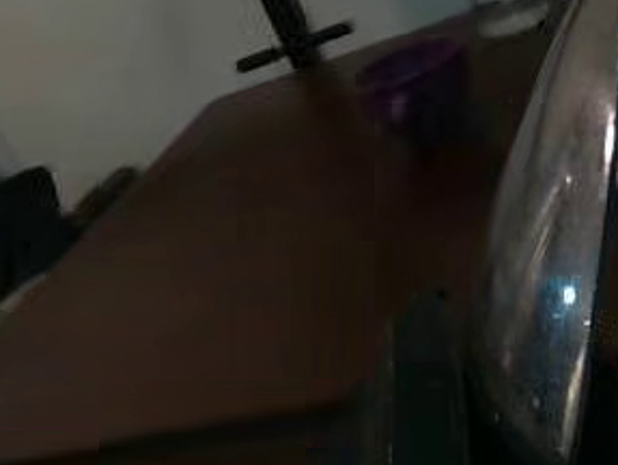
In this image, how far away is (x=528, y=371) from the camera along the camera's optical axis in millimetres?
73

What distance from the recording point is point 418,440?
74 millimetres

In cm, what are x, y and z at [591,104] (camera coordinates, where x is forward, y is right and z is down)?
(7.2, 2.4, -1.1)

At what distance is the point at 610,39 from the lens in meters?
0.075

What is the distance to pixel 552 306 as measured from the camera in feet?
0.233

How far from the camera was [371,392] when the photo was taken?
0.082m

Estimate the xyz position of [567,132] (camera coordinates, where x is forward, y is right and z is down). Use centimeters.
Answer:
(7.4, 2.2, -0.9)

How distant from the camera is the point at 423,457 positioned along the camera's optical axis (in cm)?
7.2

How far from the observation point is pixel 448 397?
0.256ft

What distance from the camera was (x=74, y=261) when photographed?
794 millimetres

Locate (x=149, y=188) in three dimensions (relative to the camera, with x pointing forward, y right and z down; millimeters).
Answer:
(880, -157, -45)

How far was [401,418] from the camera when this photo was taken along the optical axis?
76 millimetres
